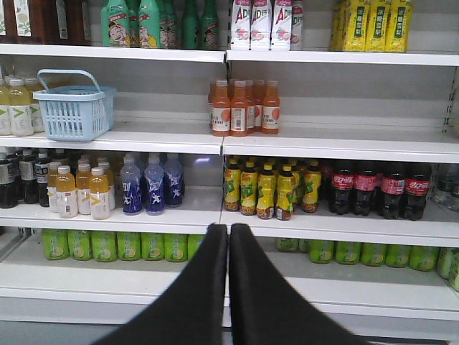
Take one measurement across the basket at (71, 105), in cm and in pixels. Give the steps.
Real size ≈ 25.5 cm
Opposite edges: (40, 104), (113, 107)
Size in the image = sqrt((113 - 40)^2 + (107 - 104)^2) = 73 px
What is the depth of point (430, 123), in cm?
126.1
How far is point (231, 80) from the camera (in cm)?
131.6
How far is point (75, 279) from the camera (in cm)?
134.5
